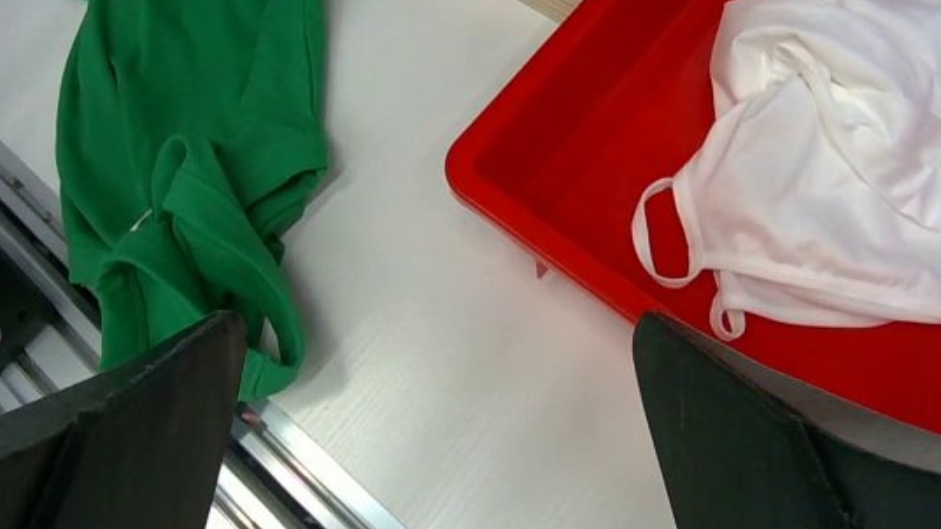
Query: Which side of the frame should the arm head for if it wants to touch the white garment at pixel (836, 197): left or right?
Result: Right.
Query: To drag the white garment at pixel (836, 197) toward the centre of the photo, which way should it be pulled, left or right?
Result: Left.
